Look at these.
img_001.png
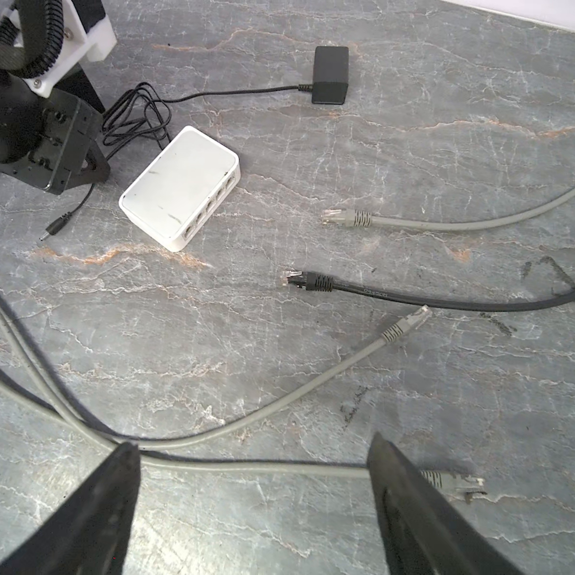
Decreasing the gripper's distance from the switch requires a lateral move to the left.
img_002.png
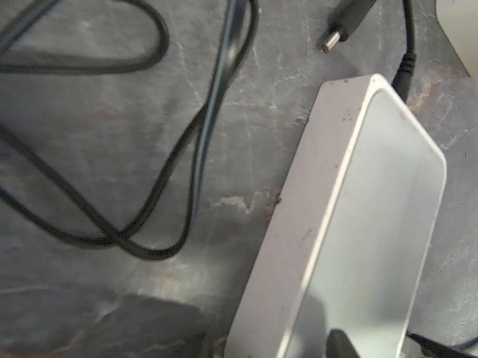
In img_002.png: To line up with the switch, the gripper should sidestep right.
